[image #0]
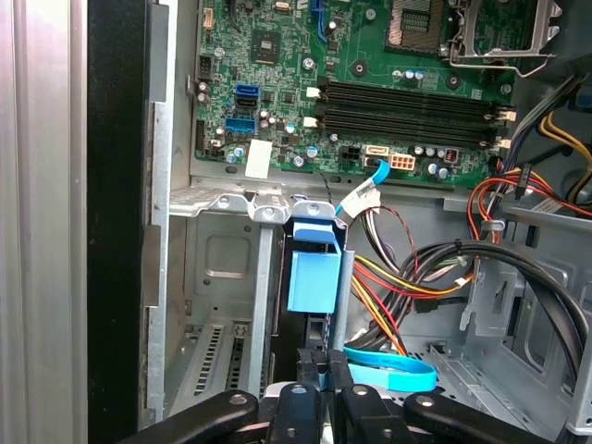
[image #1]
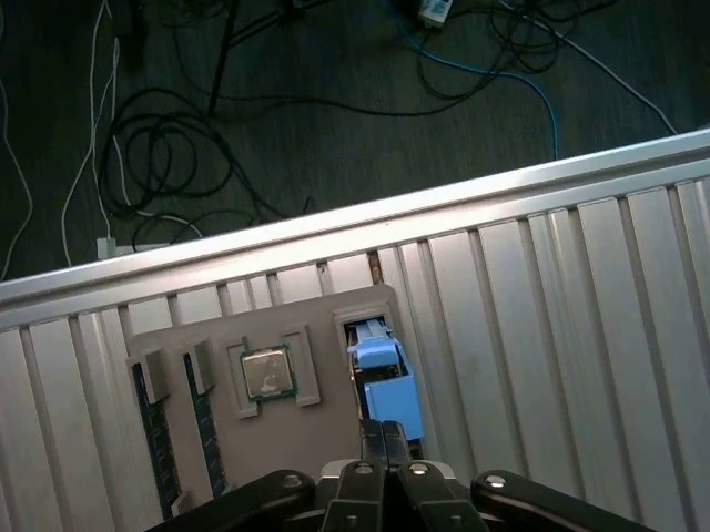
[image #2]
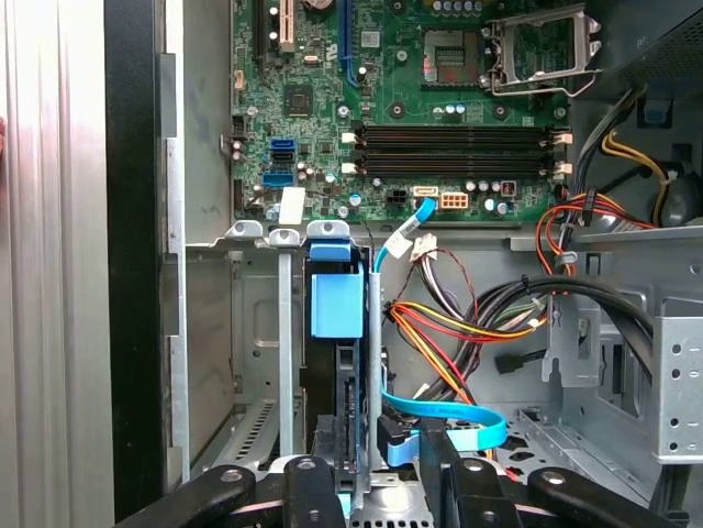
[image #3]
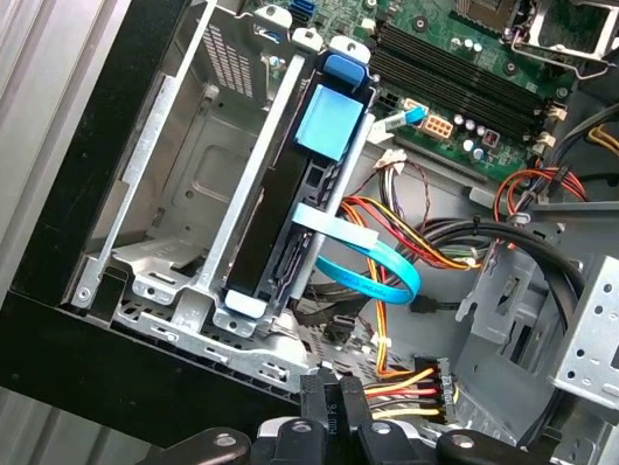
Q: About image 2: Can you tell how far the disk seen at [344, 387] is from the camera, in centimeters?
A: Approximately 18.4 centimeters.
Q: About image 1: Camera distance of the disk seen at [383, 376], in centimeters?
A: Approximately 19.7 centimeters.
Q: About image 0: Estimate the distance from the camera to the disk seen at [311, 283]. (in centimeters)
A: Approximately 15.4 centimeters.
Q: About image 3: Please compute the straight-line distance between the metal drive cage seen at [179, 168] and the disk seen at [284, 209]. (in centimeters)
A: Approximately 16.7 centimeters.
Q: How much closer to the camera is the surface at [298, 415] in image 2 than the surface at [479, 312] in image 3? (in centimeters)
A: 11.7 centimeters.
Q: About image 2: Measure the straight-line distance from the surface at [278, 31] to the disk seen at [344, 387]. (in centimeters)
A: Approximately 25.5 centimeters.
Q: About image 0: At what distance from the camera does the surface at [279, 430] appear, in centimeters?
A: Approximately 8.7 centimeters.
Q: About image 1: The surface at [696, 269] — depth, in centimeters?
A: Approximately 34.0 centimeters.
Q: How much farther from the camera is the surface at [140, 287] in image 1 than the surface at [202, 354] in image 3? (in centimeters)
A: 16.3 centimeters.
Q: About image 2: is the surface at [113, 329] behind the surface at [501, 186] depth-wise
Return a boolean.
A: False
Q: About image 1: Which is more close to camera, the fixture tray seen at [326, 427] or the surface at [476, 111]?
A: The fixture tray seen at [326, 427].
